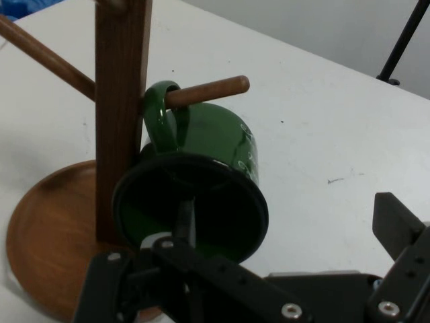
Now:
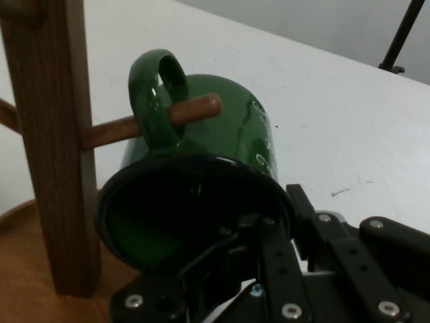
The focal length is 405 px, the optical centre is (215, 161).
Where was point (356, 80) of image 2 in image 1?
[355, 86]
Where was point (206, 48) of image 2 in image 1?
[222, 50]
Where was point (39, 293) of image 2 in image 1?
[82, 238]
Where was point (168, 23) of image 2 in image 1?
[189, 25]
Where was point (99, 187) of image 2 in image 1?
hidden
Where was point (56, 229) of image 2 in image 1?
[107, 179]
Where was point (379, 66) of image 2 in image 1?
[377, 77]
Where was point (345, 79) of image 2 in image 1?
[345, 85]
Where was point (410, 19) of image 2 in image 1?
[408, 35]
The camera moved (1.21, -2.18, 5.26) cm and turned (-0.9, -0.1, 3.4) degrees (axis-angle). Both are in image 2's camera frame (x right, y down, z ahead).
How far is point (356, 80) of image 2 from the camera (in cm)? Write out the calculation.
In image 1: (355, 86)
Lens distortion: small
Corrected for the turn = (355, 86) rotated by (0.9, 0.1, -3.4) degrees = (351, 71)
Shift in y = 71 - 80 = -9 px, too small to triangulate
Depth by eye ≈ 51.8 cm
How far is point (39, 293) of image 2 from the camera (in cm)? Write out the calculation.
In image 1: (82, 238)
Lens distortion: small
Corrected for the turn = (82, 238) rotated by (0.9, 0.1, -3.4) degrees = (88, 239)
Shift in y = 239 - 293 = -54 px
Pixels from centre = 239 - 161 = 78 px
Depth = (focal length · move down - pixels from centre · move ahead) / shift = (405 · (-2.18) - 78 · 5.26) / (-54) = (-882.9 - 410.28) / (-54) = -1293.18 / (-54) = 23.9 cm
